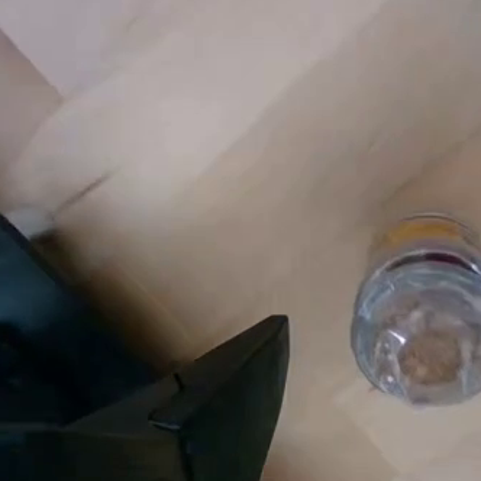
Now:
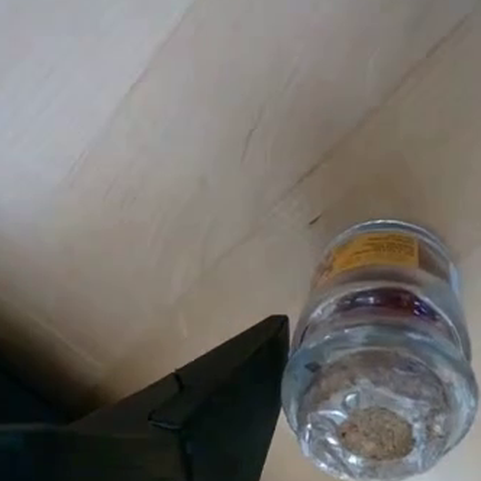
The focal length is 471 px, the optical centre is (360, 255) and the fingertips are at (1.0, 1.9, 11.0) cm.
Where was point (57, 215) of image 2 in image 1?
[188, 201]
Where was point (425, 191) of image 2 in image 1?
out of view
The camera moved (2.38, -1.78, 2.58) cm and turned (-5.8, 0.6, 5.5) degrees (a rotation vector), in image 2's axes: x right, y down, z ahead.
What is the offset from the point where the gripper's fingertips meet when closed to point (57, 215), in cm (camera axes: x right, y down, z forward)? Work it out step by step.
In image 1: (188, 201)
Lens distortion: small
With the camera's turn undone = (188, 201) rotated by (5.8, -0.6, -5.5) degrees = (173, 169)
Parallax in x = 173 − 57 = 116 px
Pixels from centre = 173 − 360 = -187 px
Depth = (focal length × move right − pixels from centre × move ahead) / parallax = (471 × 2.38 − (-187) × 2.58) / 116 = (1120.98 − (-482.46)) / 116 = 1603.44 / 116 = 13.8 cm
Right of the camera = (x − centre x) × depth / focal length = (57 − 360) × 13.8 / 471 = -8.9 cm
Down from the camera = (y − centre y) × depth / focal length = (215 − 255) × 13.8 / 471 = -1.2 cm
From the fingertips = (right, down, depth) − fingertips = (-8.9, -1.2, 13.8) − (1.0, 1.9, 11.0) = (-9.9, -3.1, 2.8) cm
Between the fingers? no
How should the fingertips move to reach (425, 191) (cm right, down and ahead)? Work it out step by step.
In image 1: out of view, so can't triangulate
Depth ≈ 12.5 cm
Right of the camera = (x − centre x) × depth / focal length = (425 − 360) × 12.5 / 471 = 1.7 cm
Down from the camera = (y − centre y) × depth / focal length = (191 − 255) × 12.5 / 471 = -1.7 cm
From the fingertips = (right, down, depth) − fingertips = (1.7, -1.7, 12.5) − (1.0, 1.9, 11.0) = (0.7, -3.6, 1.5) cm
Between the fingers? no
